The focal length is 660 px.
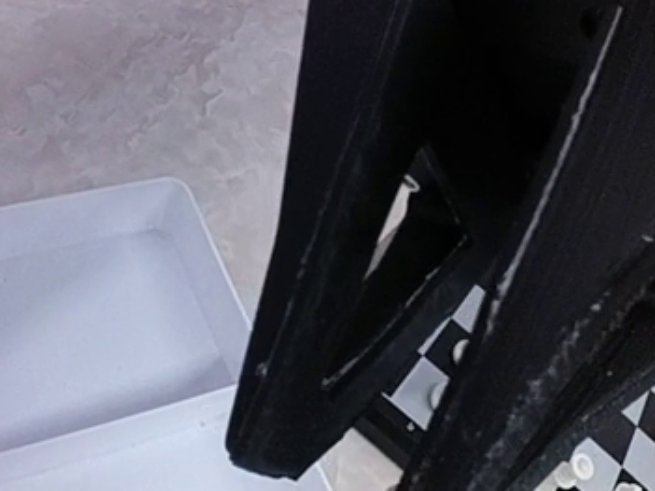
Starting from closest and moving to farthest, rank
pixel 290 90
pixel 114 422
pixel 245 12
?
pixel 114 422, pixel 290 90, pixel 245 12

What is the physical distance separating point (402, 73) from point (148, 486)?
21.4 cm

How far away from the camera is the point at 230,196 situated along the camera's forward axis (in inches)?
13.81

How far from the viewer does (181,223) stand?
1.031 feet

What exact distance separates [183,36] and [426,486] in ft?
1.31

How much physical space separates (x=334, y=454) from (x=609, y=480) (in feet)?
0.49

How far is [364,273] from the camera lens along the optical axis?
93 millimetres

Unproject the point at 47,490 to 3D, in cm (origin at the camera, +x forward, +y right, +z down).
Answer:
(22.9, -10.9, 9.5)

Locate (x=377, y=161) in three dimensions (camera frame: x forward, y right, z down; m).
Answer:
(0.088, 0.007, -0.011)

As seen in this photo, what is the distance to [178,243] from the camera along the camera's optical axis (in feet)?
1.02

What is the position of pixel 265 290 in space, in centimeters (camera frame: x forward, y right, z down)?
(8.9, -0.8, 0.6)

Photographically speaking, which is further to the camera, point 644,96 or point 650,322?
point 650,322

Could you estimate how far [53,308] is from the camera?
27.4 centimetres

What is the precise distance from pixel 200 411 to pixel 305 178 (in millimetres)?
205

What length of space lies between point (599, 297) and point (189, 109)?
34.7 centimetres

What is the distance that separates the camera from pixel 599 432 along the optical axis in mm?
326

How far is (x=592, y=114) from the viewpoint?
0.07 meters

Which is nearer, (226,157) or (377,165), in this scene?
(377,165)

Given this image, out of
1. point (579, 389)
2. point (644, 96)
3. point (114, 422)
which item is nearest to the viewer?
point (644, 96)

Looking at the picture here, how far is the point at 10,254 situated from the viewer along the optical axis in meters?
0.28

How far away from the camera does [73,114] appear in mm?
345
